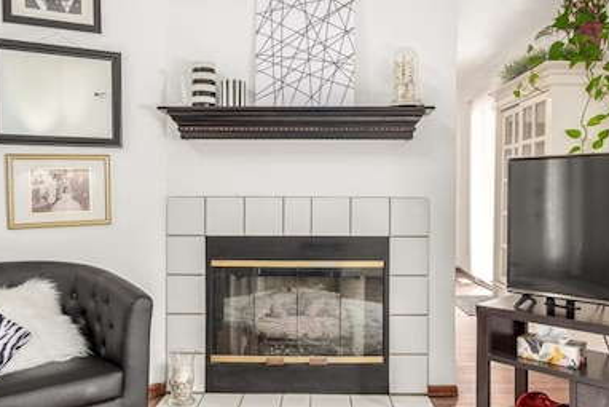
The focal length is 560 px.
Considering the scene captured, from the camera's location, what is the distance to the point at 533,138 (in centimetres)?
377

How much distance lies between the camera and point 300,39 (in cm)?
288

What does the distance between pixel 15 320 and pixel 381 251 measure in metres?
1.69

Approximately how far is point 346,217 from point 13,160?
1626 millimetres

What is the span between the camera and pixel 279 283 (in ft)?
9.66

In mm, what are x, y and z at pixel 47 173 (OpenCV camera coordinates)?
(-1228, -146, 2668)

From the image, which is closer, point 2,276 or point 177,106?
point 2,276

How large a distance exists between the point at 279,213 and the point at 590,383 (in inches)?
62.3

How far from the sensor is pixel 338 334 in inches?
116

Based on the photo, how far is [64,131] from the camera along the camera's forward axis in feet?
8.82

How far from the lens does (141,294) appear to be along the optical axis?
6.96ft

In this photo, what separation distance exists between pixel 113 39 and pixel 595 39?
102 inches

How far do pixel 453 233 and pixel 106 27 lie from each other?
207 centimetres

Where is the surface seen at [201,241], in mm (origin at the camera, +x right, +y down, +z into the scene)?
(-537, 199, 2930)

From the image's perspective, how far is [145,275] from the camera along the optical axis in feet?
9.54

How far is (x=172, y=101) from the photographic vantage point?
114 inches

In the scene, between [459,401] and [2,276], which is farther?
[459,401]

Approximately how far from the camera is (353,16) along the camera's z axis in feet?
9.42

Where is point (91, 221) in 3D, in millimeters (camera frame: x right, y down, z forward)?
(-1051, 85, 2767)

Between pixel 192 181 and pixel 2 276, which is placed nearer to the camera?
pixel 2 276

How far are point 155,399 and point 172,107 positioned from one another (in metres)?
1.48
